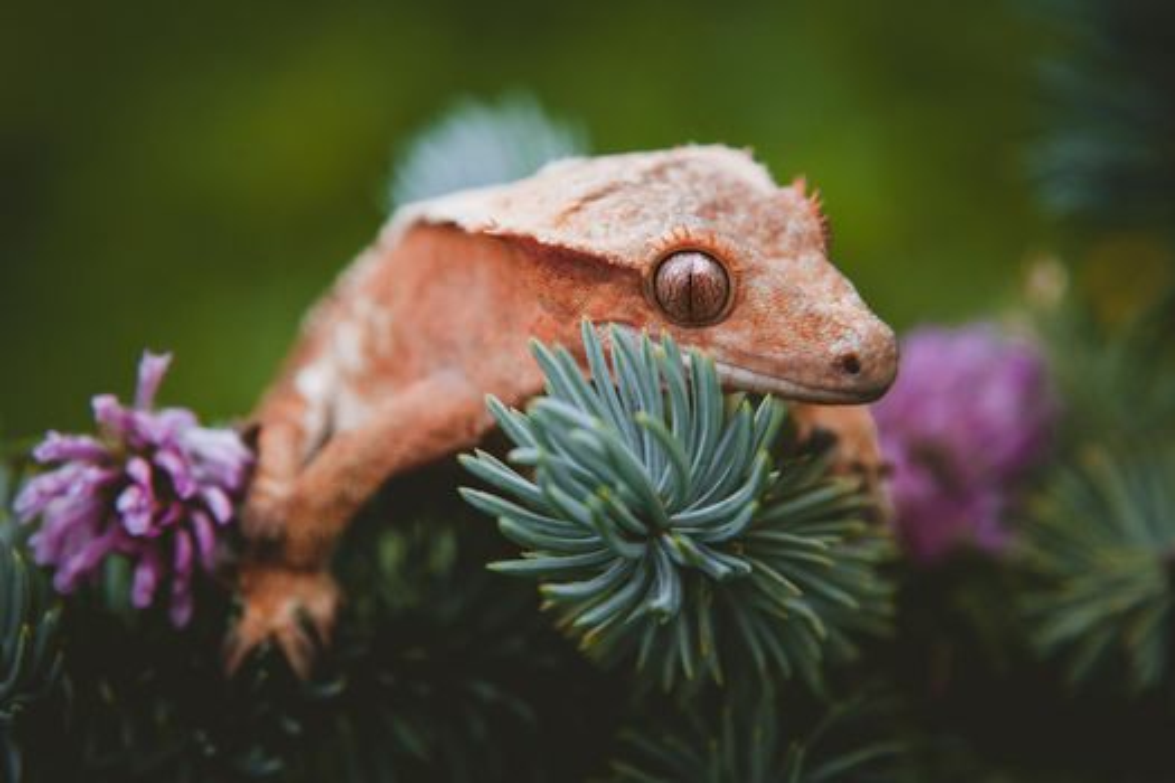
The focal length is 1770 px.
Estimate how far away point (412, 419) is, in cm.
14.8
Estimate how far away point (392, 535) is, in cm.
15.9
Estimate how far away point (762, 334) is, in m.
0.13
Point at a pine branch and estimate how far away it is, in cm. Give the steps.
Pixel: (681, 520)
Edges: (493, 403), (878, 631)
Apparent span = sqrt((878 - 493)**2 + (631 - 403)**2) = 447 px
True span ~ 3.2 cm
Depth = focal length * true span / apparent span = 1770 * 3.2 / 447 = 12.7 cm
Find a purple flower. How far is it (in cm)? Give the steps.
Pixel: (135, 495)
Edges: (43, 564), (231, 430)
Apparent span = sqrt((231 - 43)**2 + (564 - 430)**2) = 231 px
True span ~ 1.8 cm
Depth = focal length * true span / apparent span = 1770 * 1.8 / 231 = 13.8 cm
